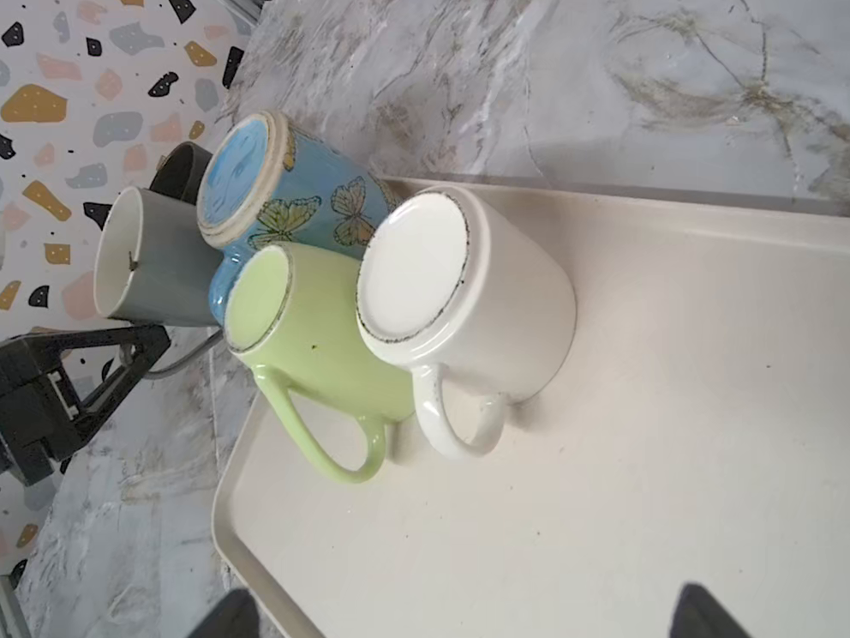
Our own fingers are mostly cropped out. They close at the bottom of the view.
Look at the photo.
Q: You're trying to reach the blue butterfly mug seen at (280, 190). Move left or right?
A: Left.
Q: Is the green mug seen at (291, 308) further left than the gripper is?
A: Yes.
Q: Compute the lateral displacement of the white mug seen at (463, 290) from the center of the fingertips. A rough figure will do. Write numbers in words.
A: Left by three millimetres.
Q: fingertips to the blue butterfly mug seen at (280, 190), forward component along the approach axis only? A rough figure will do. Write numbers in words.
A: Two hundred thirty-nine millimetres.
